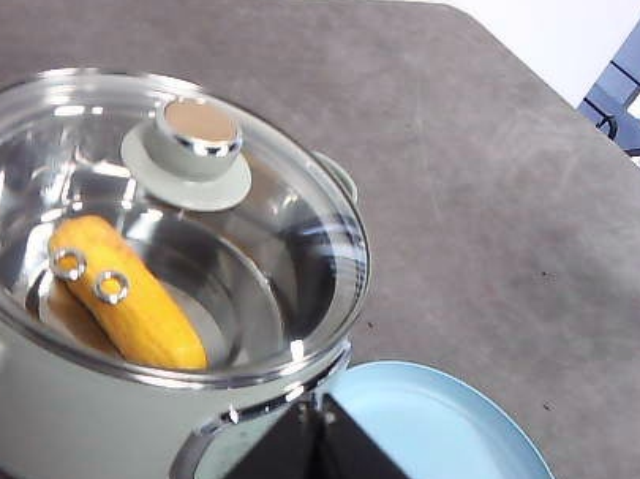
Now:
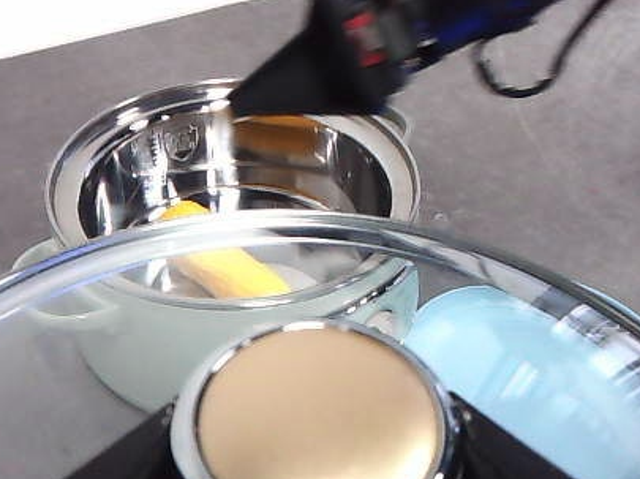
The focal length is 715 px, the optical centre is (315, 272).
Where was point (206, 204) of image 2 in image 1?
[113, 220]
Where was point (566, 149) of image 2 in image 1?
[470, 238]
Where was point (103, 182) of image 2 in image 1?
[3, 168]
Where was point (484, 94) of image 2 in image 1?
[400, 159]
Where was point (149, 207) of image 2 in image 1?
[46, 206]
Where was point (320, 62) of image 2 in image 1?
moved
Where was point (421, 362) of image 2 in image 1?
moved
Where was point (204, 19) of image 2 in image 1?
out of view
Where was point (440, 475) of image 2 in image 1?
moved
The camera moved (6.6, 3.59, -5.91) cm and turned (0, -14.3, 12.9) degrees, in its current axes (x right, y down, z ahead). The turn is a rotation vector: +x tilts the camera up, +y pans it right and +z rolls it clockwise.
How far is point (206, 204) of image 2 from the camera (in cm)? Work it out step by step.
Match in image 1: (113, 220)
Lens distortion: small
Without the rotation = (113, 220) rotated by (0, 14.3, -12.9) degrees = (289, 247)
Parallax in x = 289 - 206 = 83 px
Pixels from centre = 289 - 315 = -26 px
Depth = (focal length × move right - pixels from centre × move ahead) / parallax = (715 × 6.6 - (-26) × (-5.91)) / 83 = (4719 - 153.66) / 83 = 4565.34 / 83 = 55.0 cm
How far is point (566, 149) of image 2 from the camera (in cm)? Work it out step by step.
Match in image 1: (470, 238)
Lens distortion: small
Without the rotation = (470, 238) rotated by (0, 14.3, -12.9) degrees = (657, 177)
Parallax in x = 657 - 566 = 91 px
Pixels from centre = 657 - 315 = 342 px
Depth = (focal length × move right - pixels from centre × move ahead) / parallax = (715 × 6.6 - 342 × (-5.91)) / 91 = (4719 - (-2021.22)) / 91 = 6740.22 / 91 = 74.1 cm
